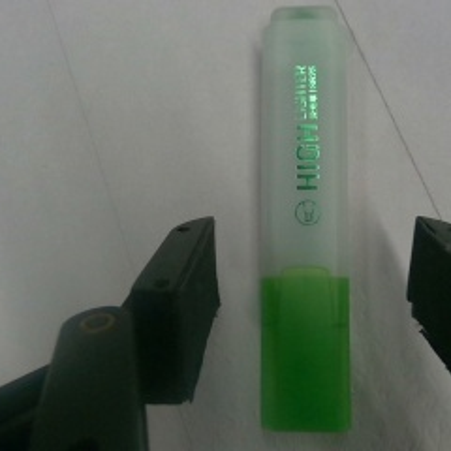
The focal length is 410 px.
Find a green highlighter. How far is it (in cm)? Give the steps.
Location: (303, 51)
Opposite edges: (262, 219), (346, 219)
Apparent size = 346 - 262 = 84 px
Actual size ≈ 2.3 cm
Distance from the camera = focal length * actual size / apparent size = 410 * 2.3 / 84 = 11.2 cm
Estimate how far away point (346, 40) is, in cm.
13.2
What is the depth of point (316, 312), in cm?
10.5
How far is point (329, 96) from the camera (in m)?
0.11
